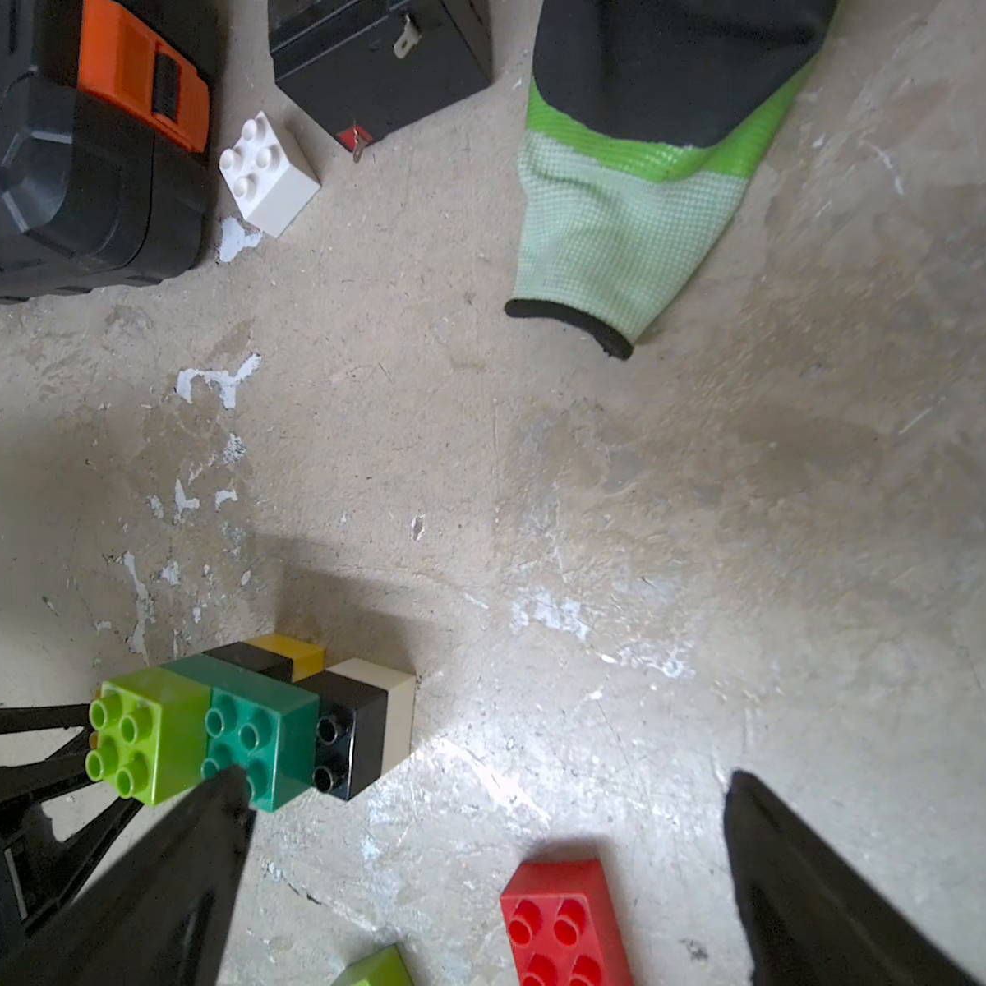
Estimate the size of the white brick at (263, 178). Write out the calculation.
Actual size: about 3.7 cm
Edges: (238, 209), (294, 140)
Size in the image = sqrt((294 - 238)^2 + (209 - 140)^2) = 89 px
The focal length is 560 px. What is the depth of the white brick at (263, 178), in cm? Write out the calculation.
Depth = focal length * actual size / size in the image = 560 * 3.7 / 89 = 23.3 cm
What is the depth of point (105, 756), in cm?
17.9
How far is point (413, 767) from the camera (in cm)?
22.6
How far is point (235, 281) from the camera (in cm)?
27.5
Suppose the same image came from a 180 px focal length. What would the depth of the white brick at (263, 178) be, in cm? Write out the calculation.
Depth = focal length * actual size / size in the image = 180 * 3.7 / 89 = 7.5 cm
